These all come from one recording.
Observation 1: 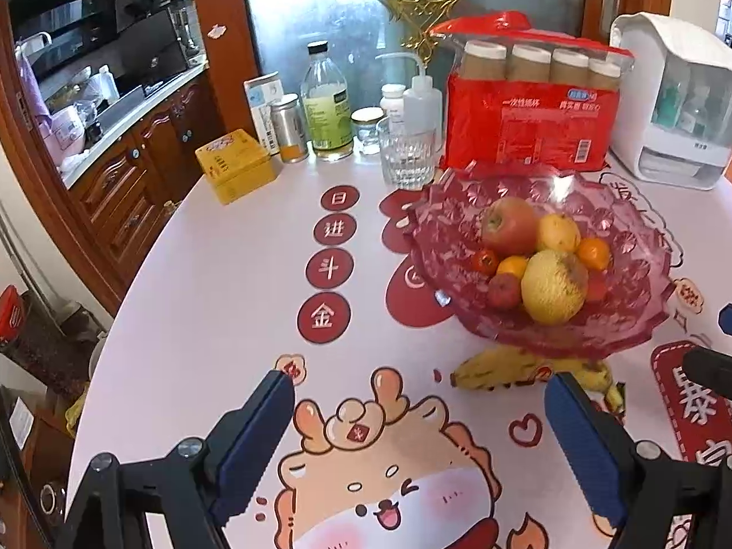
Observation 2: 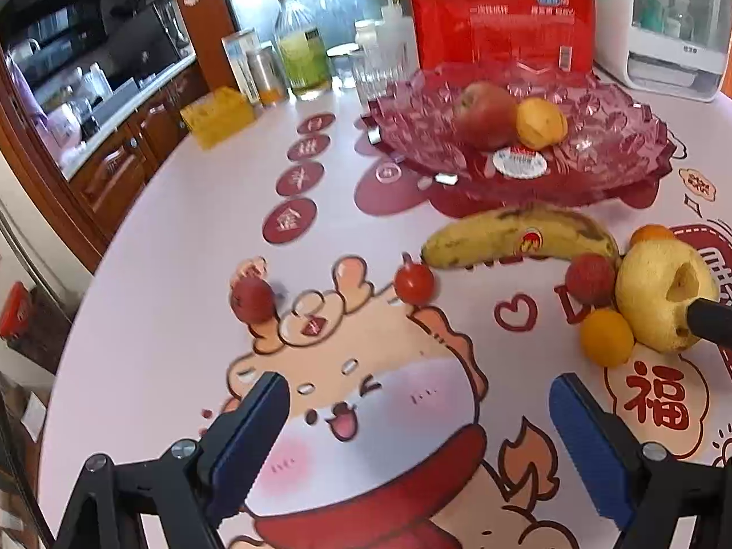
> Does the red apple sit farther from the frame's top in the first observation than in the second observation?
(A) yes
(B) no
A
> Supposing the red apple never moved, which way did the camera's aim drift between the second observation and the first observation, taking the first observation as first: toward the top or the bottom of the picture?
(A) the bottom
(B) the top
A
